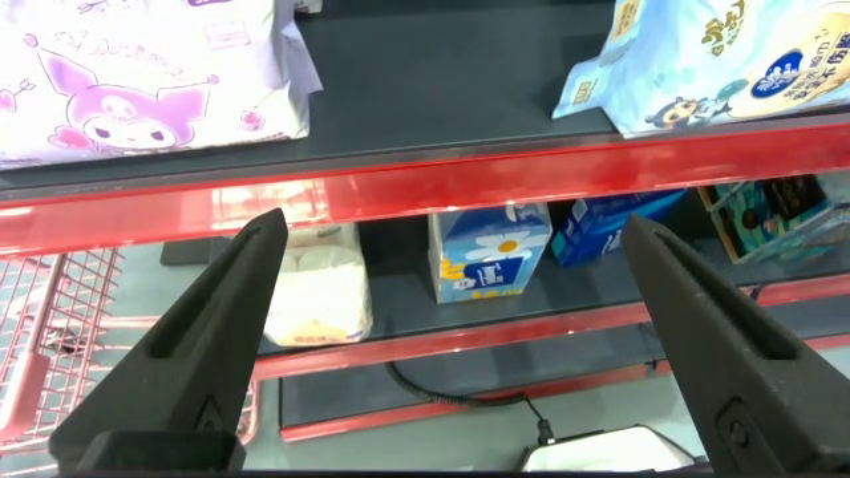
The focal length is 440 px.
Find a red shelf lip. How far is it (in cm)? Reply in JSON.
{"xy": [77, 219], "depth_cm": 28.2}
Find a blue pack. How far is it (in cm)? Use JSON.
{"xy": [707, 61], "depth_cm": 23.5}
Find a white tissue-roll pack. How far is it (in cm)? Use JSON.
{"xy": [140, 77], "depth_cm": 21.9}
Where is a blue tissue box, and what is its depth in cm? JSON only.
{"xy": [488, 240], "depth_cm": 52.6}
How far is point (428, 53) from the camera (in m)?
0.332
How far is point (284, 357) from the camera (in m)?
0.655
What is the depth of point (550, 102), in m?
0.312
